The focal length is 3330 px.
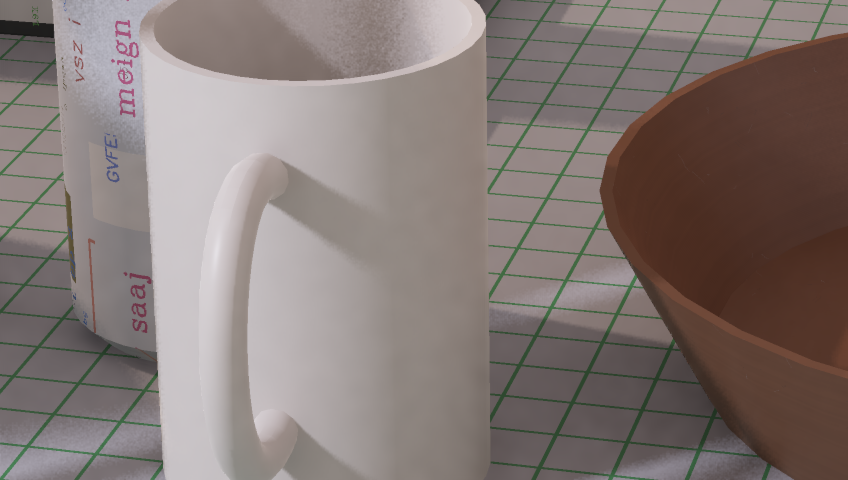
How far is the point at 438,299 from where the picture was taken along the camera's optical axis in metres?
0.707

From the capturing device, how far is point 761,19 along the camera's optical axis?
100.9 cm

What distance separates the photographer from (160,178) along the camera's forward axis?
705mm

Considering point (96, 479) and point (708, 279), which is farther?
point (708, 279)

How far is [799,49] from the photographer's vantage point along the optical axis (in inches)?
33.79

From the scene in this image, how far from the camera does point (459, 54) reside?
0.691m

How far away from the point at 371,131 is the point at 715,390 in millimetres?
113

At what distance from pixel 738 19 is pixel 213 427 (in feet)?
1.245

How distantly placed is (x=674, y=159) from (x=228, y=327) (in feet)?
0.625

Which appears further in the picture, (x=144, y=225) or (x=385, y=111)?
(x=144, y=225)

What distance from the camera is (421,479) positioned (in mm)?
720

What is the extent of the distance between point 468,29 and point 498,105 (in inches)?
9.10

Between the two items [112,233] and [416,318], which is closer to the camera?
[416,318]

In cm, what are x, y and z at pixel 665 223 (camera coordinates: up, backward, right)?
(0.4, -80.2, 5.8)

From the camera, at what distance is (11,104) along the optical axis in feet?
3.134

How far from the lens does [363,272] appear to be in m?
0.694

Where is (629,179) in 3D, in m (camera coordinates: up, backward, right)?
(0.014, -0.793, 0.049)

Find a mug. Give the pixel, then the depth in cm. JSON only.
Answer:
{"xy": [319, 237], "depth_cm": 68.9}
